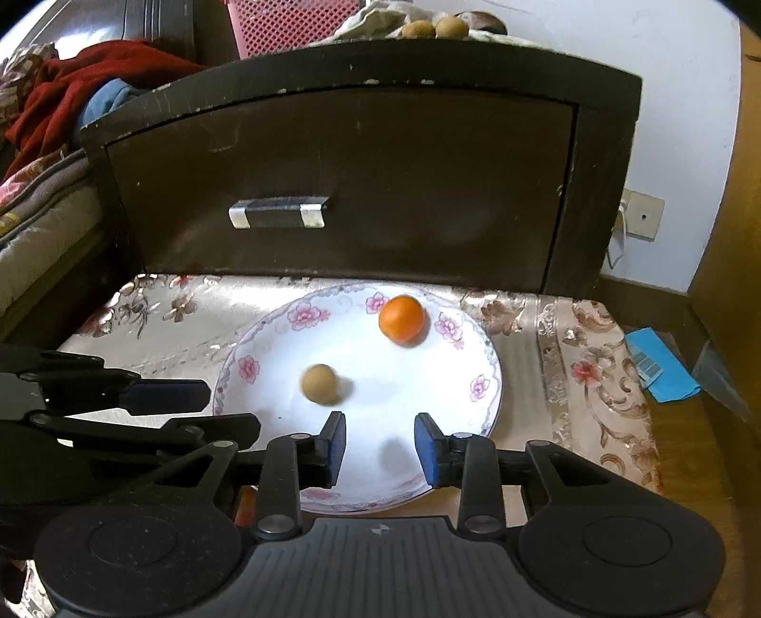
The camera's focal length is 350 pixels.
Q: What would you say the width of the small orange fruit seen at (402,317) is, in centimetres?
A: Looks like 3 cm.
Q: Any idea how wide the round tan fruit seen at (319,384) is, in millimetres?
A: roughly 25 mm
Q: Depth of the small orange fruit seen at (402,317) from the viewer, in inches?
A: Around 10 in.
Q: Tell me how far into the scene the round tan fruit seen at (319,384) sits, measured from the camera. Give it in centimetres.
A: Depth: 23 cm.
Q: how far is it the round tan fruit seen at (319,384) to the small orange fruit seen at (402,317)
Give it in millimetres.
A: Close to 74 mm.
